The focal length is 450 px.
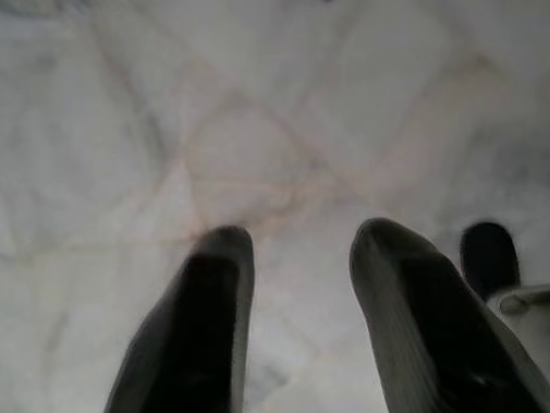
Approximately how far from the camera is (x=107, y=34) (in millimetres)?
813

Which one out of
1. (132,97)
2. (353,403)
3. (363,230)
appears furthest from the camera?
(132,97)

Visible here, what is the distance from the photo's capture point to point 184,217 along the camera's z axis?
29.50 inches

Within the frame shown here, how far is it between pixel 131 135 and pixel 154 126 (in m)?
0.05

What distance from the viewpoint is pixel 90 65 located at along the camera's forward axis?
820mm

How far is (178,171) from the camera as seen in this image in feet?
2.47

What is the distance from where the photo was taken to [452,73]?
2.075 ft

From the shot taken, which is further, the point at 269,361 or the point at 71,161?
the point at 71,161

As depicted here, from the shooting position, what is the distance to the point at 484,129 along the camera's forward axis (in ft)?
2.04

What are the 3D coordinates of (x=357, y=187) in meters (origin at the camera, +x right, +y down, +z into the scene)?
(0.126, -0.028, 0.669)

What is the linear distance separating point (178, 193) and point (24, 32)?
46.9 cm

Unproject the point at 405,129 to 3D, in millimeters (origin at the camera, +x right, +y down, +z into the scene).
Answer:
(193, -115, 650)

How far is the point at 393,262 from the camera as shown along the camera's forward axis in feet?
0.24

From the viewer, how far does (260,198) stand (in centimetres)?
70.9

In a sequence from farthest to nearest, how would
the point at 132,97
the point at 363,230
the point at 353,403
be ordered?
the point at 132,97 > the point at 353,403 > the point at 363,230

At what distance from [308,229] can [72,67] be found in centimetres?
55.2

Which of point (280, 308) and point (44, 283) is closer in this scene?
point (280, 308)

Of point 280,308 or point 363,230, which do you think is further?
point 280,308

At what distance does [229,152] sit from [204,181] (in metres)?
0.07

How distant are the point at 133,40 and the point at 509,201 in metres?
0.69

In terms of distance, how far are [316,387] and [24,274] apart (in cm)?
60.4

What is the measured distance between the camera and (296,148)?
69.3 centimetres

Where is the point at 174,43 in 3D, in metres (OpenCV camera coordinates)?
(-0.178, -0.290, 0.774)
